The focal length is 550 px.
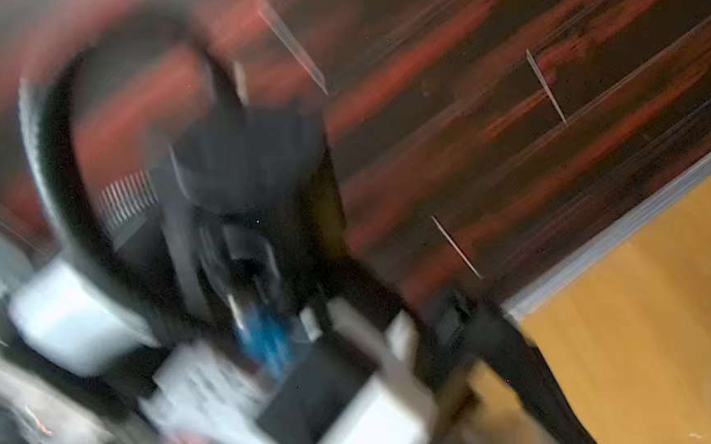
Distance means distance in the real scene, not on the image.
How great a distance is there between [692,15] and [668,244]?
0.295m

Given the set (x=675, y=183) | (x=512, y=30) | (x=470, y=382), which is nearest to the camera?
(x=470, y=382)

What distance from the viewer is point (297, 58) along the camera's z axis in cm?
67.5

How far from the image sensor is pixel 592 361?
614mm

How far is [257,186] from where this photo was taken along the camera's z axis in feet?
0.751

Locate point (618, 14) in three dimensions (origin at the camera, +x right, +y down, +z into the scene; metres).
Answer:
(0.336, -0.253, 0.639)

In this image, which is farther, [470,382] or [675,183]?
[675,183]

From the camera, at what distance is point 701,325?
0.532 metres

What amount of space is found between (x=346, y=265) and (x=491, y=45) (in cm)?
47.5

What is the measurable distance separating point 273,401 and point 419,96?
564mm

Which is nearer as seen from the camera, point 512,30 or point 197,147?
point 197,147

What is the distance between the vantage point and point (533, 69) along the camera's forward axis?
67.4 cm

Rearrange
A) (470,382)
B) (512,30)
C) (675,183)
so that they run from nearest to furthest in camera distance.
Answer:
(470,382) → (512,30) → (675,183)

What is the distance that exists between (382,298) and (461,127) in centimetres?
48.1

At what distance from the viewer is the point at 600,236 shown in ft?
2.512

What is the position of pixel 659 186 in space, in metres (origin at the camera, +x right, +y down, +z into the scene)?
(0.456, -0.049, 0.745)

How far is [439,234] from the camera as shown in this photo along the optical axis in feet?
2.546

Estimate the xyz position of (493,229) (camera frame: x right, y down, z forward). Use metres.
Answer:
(0.199, 0.010, 0.773)

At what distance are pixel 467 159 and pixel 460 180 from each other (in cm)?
3.0

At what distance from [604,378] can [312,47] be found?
490mm

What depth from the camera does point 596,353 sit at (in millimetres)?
615

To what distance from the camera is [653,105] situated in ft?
2.266
